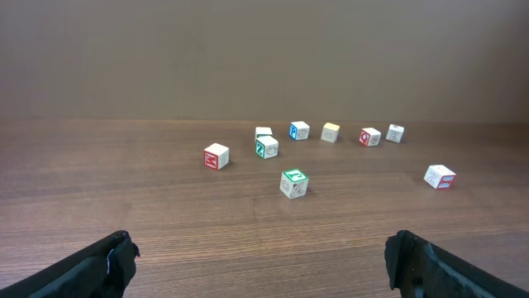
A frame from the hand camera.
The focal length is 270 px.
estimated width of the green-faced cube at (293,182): 4 cm.
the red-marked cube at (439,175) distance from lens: 45 cm.
